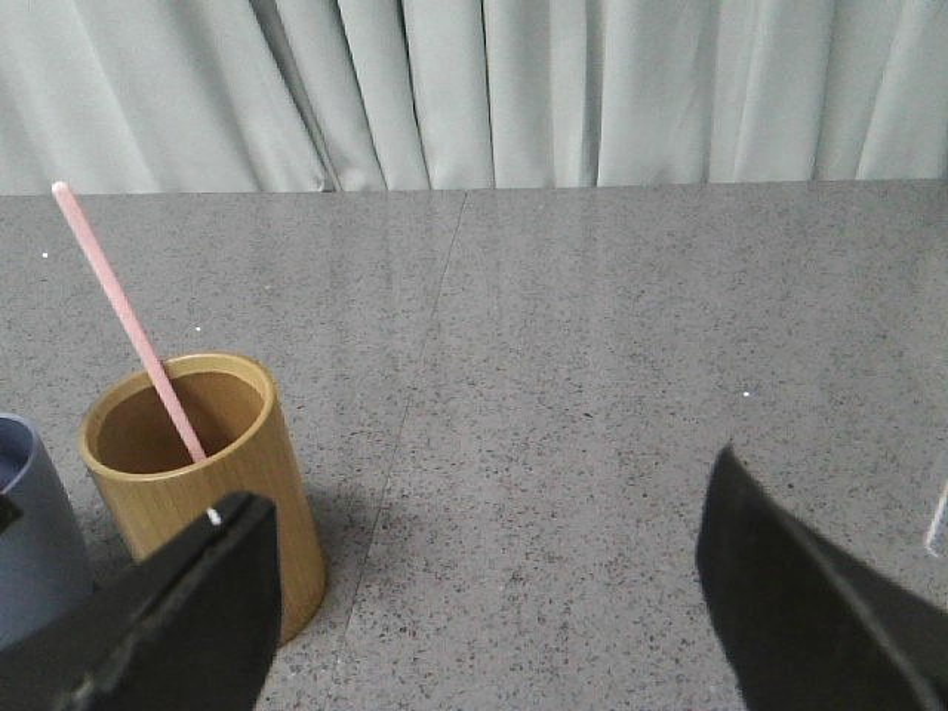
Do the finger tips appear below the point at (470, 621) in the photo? No.
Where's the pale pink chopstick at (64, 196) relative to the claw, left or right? Left.
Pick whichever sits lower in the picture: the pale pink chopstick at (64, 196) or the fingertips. The fingertips.
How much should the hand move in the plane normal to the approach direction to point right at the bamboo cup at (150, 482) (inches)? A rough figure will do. Left by 5 inches, down by 3 inches.
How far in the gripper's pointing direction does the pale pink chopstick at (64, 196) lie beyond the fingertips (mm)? About 211 millimeters.
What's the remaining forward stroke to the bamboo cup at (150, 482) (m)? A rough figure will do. About 0.15 meters.
